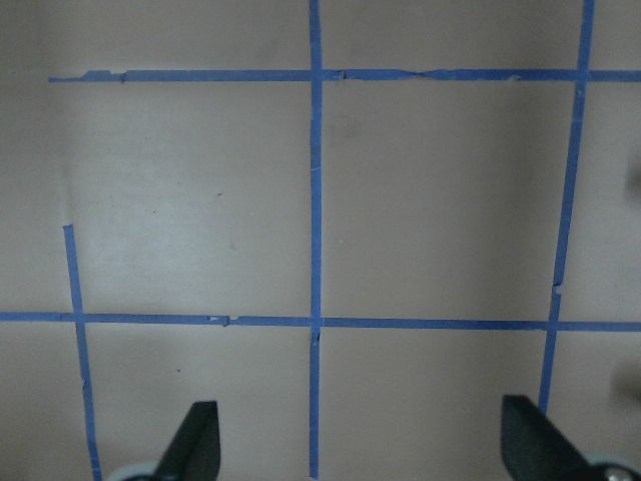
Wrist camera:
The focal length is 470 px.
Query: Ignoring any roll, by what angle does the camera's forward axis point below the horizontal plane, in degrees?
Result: 76
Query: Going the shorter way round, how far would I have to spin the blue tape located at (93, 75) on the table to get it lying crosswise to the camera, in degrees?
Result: 0
